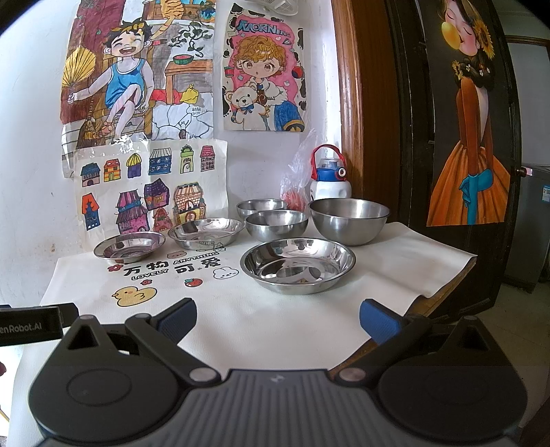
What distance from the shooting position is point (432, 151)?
30.43 inches

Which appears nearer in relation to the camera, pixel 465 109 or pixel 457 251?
pixel 457 251

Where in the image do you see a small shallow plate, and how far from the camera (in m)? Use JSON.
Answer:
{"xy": [129, 245], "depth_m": 0.499}

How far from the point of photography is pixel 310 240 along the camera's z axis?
426mm

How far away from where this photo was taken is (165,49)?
1.439 ft

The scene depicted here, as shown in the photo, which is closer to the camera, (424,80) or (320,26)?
(320,26)

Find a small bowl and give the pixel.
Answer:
(262, 205)

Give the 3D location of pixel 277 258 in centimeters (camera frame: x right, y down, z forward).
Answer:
(-0.2, 3.1, 41.1)

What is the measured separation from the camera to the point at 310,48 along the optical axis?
64.1cm

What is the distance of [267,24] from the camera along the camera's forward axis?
1.787 ft

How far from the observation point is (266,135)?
0.660 metres

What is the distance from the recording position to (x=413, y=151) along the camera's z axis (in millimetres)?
765

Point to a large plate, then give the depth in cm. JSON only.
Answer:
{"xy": [298, 265], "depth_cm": 40.4}

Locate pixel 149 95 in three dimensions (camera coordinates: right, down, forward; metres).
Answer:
(-0.299, -0.331, 0.462)

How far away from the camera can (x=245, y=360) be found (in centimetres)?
22.1

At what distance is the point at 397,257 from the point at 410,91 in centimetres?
65.9

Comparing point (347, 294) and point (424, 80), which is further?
point (424, 80)

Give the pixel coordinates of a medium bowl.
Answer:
(277,225)

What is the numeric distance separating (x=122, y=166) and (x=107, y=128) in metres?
0.101

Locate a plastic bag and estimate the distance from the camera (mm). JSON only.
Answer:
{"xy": [295, 185], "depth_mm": 628}

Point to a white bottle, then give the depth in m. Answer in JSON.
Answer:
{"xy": [329, 181], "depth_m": 0.643}

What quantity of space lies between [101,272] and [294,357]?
38.7 centimetres

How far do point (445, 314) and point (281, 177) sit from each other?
103.7cm
